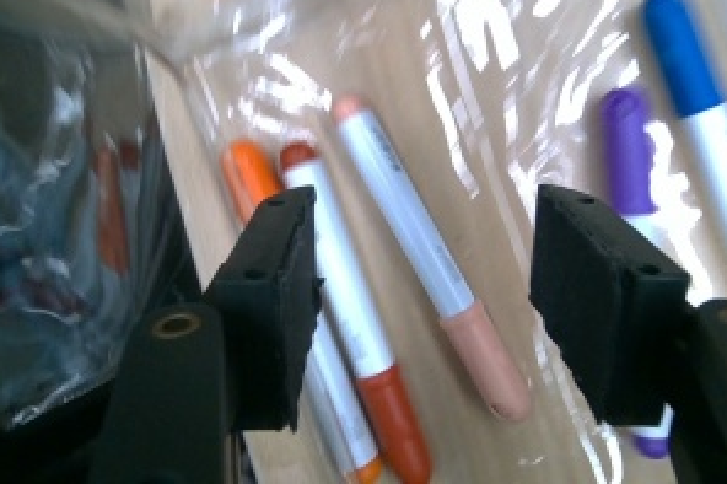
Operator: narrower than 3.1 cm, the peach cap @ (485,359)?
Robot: Yes.
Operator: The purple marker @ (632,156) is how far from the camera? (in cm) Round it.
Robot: Around 19 cm.
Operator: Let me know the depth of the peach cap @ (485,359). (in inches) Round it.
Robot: It's about 8 in away.
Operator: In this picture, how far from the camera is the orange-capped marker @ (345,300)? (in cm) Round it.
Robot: Around 19 cm.
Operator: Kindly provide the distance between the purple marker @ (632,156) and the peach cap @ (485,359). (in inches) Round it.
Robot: About 4 in.
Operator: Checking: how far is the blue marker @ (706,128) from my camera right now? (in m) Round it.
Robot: 0.19 m.
